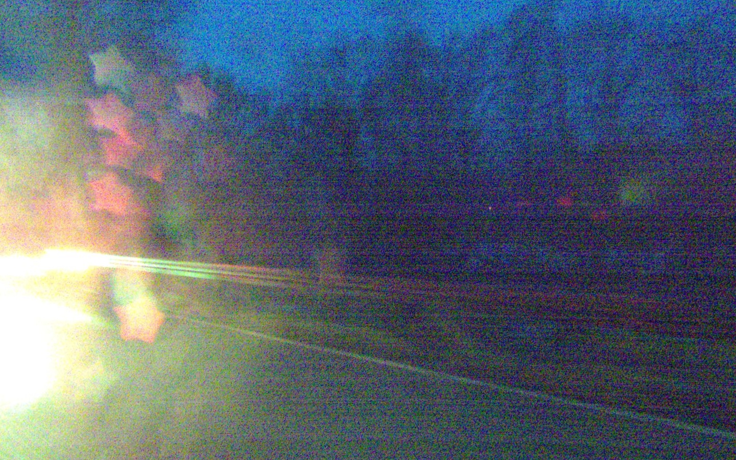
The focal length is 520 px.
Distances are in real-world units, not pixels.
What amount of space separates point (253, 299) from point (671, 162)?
19660mm

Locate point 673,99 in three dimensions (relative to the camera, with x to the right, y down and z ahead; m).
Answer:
(18.70, -7.77, 32.33)

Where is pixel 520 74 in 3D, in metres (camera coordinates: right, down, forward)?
(0.32, -0.32, 1.09)

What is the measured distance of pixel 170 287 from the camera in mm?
15312

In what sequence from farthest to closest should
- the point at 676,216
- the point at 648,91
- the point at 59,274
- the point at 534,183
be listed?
the point at 534,183
the point at 648,91
the point at 676,216
the point at 59,274

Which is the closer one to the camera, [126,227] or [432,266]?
[432,266]

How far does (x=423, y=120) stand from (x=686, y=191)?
687 inches

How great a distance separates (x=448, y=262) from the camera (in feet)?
129

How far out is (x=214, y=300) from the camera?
16470 mm

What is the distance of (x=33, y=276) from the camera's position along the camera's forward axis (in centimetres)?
670

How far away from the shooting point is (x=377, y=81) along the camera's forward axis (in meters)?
1.66

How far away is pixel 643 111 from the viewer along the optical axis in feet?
92.8

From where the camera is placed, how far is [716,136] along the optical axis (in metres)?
22.6

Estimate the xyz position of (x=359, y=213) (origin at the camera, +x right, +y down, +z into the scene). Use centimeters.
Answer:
(-106, -193, 6130)

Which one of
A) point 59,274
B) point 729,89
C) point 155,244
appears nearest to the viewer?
point 59,274

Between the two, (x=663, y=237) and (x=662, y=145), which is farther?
(x=662, y=145)

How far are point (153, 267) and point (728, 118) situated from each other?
27156 mm

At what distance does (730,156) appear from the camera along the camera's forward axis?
2172cm

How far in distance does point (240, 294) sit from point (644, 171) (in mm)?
18842

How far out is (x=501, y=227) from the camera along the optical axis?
48.0m

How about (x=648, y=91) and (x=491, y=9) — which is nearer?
(x=491, y=9)

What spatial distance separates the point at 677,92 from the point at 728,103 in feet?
32.2

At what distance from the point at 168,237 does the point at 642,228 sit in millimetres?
46285
